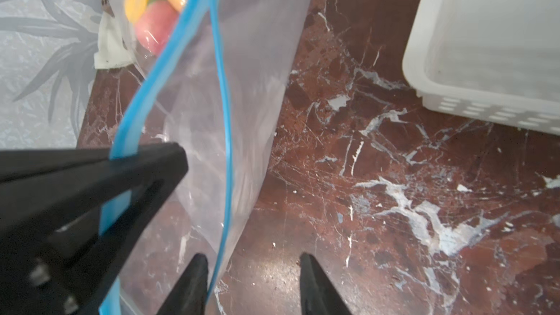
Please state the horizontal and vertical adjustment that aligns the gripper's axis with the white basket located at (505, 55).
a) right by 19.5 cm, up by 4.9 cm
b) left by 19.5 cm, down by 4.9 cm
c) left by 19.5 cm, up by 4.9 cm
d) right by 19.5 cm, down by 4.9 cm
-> a
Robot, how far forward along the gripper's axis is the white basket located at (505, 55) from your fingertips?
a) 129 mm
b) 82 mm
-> a
